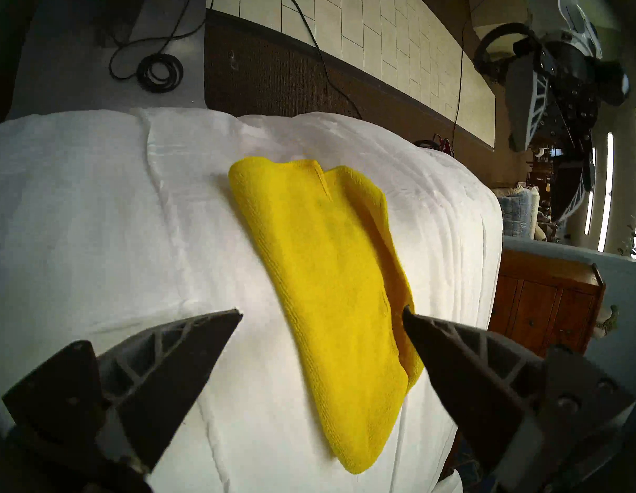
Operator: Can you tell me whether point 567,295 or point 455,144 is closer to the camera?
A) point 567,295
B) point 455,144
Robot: A
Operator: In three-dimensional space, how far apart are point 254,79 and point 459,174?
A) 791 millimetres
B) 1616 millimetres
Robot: A
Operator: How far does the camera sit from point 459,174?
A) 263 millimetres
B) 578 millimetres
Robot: B
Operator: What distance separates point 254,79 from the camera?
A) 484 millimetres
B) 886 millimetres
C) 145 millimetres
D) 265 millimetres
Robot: B
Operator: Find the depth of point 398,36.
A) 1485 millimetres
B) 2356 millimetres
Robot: A
